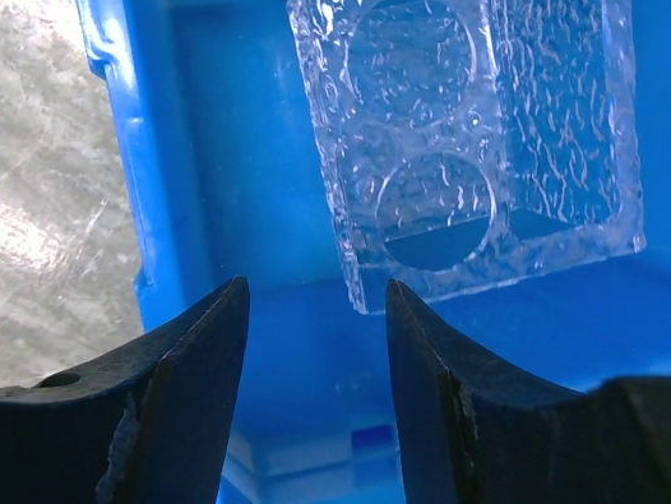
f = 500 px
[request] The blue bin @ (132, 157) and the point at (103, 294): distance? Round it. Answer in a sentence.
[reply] The distance from the blue bin @ (132, 157) to the point at (103, 294) is 9 cm.
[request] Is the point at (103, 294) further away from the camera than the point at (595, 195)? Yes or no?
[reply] Yes
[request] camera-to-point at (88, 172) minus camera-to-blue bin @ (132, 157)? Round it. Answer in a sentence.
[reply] Compared with the blue bin @ (132, 157), the point at (88, 172) is farther from the lens by 5 cm.
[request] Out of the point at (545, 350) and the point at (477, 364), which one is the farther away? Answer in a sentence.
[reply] Given the point at (545, 350) and the point at (477, 364), the farther one from the lens is the point at (545, 350).
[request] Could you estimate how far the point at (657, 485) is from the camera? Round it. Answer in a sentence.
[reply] The distance between the lens and the point at (657, 485) is 3 cm.
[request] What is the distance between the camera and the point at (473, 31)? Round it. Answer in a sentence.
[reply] The point at (473, 31) lies at roughly 14 cm from the camera.
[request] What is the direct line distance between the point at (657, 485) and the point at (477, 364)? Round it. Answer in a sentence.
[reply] The distance of the point at (657, 485) from the point at (477, 364) is about 6 cm.
